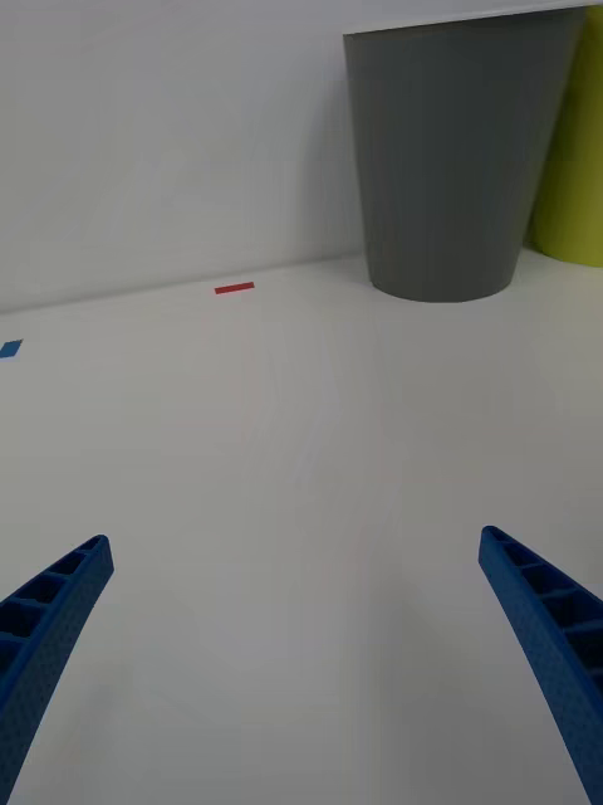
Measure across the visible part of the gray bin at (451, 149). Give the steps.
Actual size ≈ 22.7 cm
Edges: (463, 21), (492, 293)
Size in the image = sqrt((492 - 463)^2 + (293 - 21)^2) = 274 px
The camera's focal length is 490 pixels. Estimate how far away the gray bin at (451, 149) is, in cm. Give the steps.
Distance from the camera = focal length * actual size / size in the image = 490 * 22.7 / 274 = 40.6 cm
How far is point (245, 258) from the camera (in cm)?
59.4
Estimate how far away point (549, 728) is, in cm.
18.3
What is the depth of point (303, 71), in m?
0.499
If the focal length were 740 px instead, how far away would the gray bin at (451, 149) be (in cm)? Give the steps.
Distance from the camera = focal length * actual size / size in the image = 740 * 22.7 / 274 = 61.3 cm
